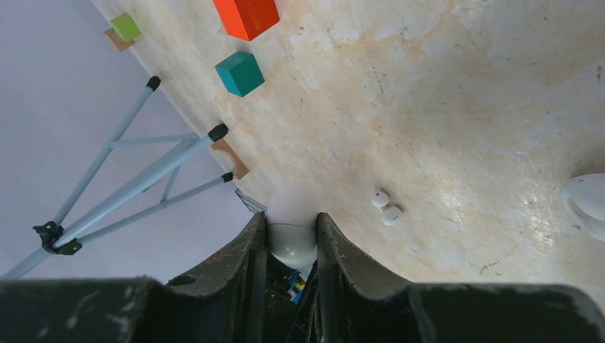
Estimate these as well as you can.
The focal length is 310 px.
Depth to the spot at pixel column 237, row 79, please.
0.240 metres

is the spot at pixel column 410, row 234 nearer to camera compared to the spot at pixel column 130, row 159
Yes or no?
yes

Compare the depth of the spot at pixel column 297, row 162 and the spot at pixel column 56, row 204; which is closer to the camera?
the spot at pixel column 297, row 162

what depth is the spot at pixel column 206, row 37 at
0.286 metres

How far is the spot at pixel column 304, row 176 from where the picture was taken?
0.343 metres

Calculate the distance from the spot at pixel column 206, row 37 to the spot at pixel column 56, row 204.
0.580 metres

